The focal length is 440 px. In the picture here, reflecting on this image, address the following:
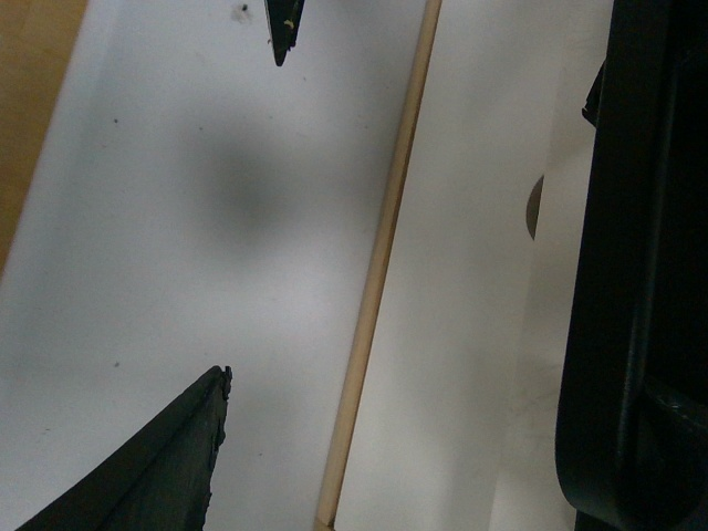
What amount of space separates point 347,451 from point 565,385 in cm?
18.4

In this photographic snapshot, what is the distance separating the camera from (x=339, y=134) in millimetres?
247

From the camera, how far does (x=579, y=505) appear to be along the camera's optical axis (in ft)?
0.275

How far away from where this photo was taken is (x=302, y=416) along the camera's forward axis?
0.767 feet

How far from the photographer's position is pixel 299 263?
0.769 ft

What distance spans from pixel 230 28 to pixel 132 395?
17.8cm

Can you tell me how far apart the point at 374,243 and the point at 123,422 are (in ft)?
0.511

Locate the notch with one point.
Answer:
(534, 208)

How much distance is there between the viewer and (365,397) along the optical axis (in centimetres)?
25.2

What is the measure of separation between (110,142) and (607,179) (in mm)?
186

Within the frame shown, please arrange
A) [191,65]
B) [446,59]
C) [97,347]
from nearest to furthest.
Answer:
[97,347]
[191,65]
[446,59]

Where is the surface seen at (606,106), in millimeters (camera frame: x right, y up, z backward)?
(50, 33, -87)

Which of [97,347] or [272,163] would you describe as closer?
[97,347]

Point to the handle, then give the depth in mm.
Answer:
(377, 266), 261 mm

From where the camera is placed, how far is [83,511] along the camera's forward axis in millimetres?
62

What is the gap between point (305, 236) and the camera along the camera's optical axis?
0.776 feet

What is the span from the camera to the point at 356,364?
0.250 meters

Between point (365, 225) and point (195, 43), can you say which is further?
point (365, 225)

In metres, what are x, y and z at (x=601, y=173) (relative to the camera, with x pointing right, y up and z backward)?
(0.048, 0.019, -0.086)
